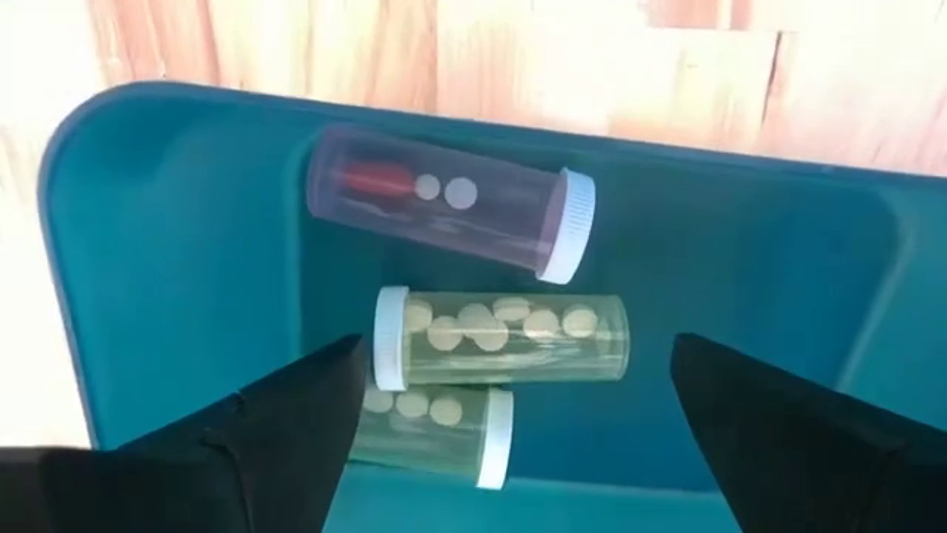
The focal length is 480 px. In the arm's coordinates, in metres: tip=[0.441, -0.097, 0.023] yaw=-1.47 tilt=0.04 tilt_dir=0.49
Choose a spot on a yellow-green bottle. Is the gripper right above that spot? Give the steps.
Yellow-green bottle: at (503, 339)
Going straight down, the gripper lands at: (517, 328)
Error right in the image ≈ -0.003 m
Error up in the image ≈ -0.004 m
Image right, in the arm's axes = (cos(yaw), sin(yaw)) = (cos(-1.47), sin(-1.47)) = (0.101, -0.995)
Image up, in the arm's axes = (-sin(yaw), cos(yaw)) = (0.995, 0.101)
Move = error right · image right + error up · image up = -0.003 · (0.101, -0.995) + (-0.004) · (0.995, 0.101) = (-0.004, 0.003) m
New position = tip + move = (0.441, -0.097) + (-0.004, 0.003) = (0.437, -0.094) m
Length of the move = √((-0.004)² + 0.003²) = 0.005 m
Lined up (within 0.02 m)? 0.005 < 0.02, so yes
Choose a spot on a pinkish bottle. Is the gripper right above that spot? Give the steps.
Pinkish bottle: at (443, 200)
Going straight down, the gripper lands at: (517, 328)
Error right in the image ≈ -0.019 m
Error up in the image ≈ 0.031 m
Image right, in the arm's axes = (cos(yaw), sin(yaw)) = (cos(-1.47), sin(-1.47)) = (0.101, -0.995)
Image up, in the arm's axes = (-sin(yaw), cos(yaw)) = (0.995, 0.101)
Move = error right · image right + error up · image up = -0.019 · (0.101, -0.995) + 0.031 · (0.995, 0.101) = (0.029, 0.022) m
New position = tip + move = (0.441, -0.097) + (0.029, 0.022) = (0.470, -0.075) m
Length of the move = √(0.029² + 0.022²) = 0.036 m
Lined up (within 0.02 m)? 0.036 ≥ 0.02, so no
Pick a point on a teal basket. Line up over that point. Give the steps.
Teal basket: at (163, 236)
Going straight down, the gripper lands at: (517, 328)
Error right in the image ≈ -0.063 m
Error up in the image ≈ 0.032 m
Image right, in the arm's axes = (cos(yaw), sin(yaw)) = (cos(-1.47), sin(-1.47)) = (0.101, -0.995)
Image up, in the arm's axes = (-sin(yaw), cos(yaw)) = (0.995, 0.101)
Move = error right · image right + error up · image up = -0.063 · (0.101, -0.995) + 0.032 · (0.995, 0.101) = (0.025, 0.066) m
New position = tip + move = (0.441, -0.097) + (0.025, 0.066) = (0.466, -0.031) m
Length of the move = √(0.025² + 0.066²) = 0.071 m
Already lined up (within 0.02 m)? 0.071 ≥ 0.02, so no
